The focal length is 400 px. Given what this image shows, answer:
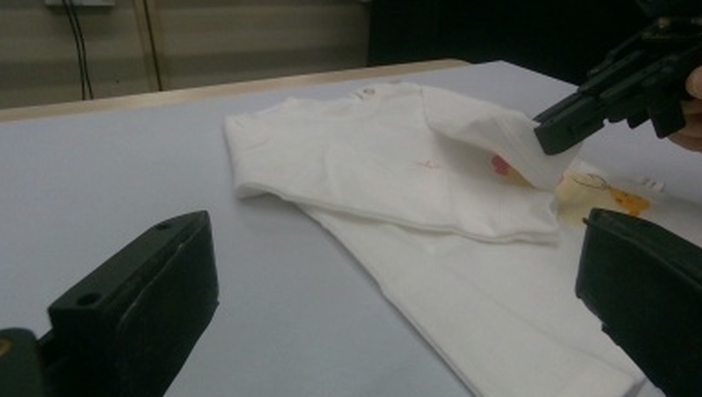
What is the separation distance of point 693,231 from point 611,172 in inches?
3.48

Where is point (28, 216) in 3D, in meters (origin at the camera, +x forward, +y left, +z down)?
(0.241, 0.195, 0.011)

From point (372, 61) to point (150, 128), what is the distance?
1254 mm

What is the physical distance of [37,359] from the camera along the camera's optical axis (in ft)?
0.168

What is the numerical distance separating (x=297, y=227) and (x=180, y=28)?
4.531 feet

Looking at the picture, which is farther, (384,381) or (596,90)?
(596,90)

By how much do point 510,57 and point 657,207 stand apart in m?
0.840

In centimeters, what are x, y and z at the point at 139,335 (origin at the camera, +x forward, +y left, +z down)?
(6.2, 3.3, 2.1)

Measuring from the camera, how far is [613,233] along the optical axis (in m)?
0.077

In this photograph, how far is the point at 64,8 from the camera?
3.718 ft

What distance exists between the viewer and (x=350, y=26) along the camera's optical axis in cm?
176.3

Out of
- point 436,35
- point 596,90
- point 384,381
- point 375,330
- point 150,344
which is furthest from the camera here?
point 436,35

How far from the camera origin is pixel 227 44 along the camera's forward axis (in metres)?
1.491

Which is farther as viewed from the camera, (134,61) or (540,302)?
(134,61)

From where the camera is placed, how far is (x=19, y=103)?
1.162m

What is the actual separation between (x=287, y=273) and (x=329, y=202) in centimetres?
6.3

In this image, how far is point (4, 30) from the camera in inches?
42.44

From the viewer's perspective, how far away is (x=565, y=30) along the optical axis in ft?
2.911

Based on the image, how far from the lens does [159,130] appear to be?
0.351m

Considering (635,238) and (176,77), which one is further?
(176,77)

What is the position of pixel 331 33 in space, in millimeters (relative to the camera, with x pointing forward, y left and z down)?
(1730, 83, -716)

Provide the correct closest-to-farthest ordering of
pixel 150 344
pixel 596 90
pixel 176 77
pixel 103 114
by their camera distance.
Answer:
1. pixel 150 344
2. pixel 596 90
3. pixel 103 114
4. pixel 176 77

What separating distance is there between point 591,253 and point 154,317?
0.282 ft
